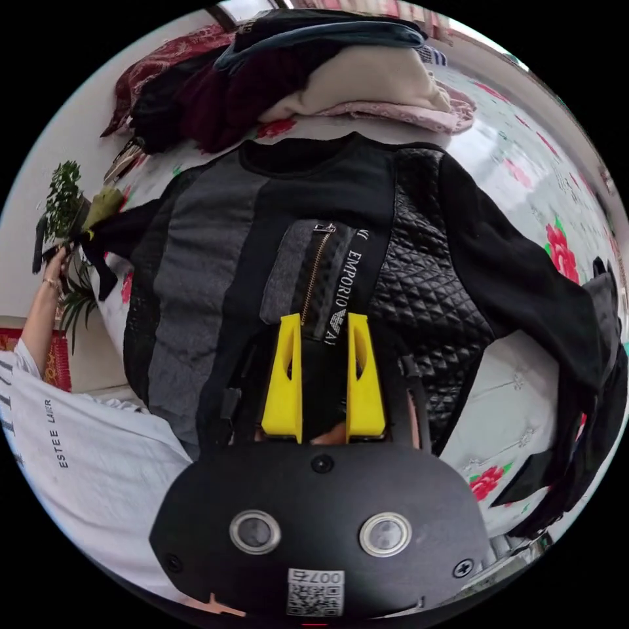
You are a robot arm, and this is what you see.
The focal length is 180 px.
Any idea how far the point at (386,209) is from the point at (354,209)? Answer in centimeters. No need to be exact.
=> about 3 cm
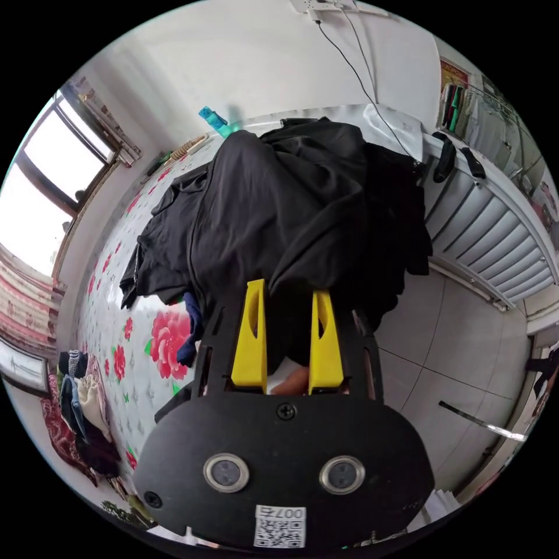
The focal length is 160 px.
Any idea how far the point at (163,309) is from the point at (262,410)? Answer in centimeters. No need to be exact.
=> about 61 cm
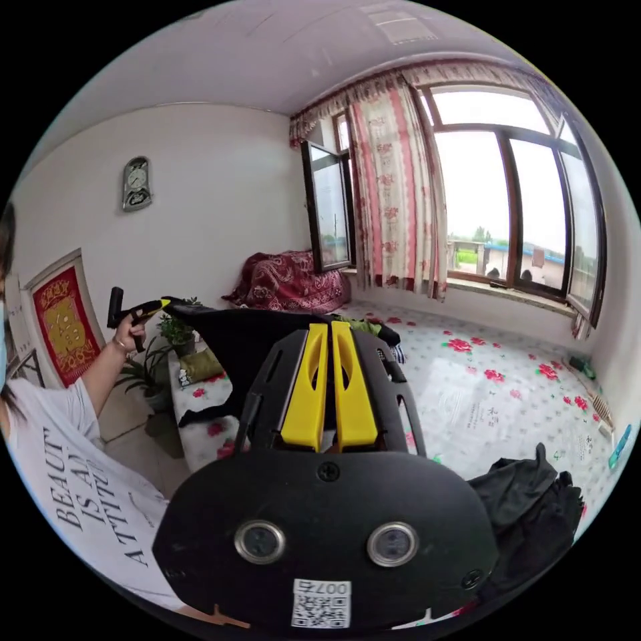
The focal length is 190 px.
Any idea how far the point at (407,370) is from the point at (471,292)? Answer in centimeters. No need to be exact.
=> about 124 cm
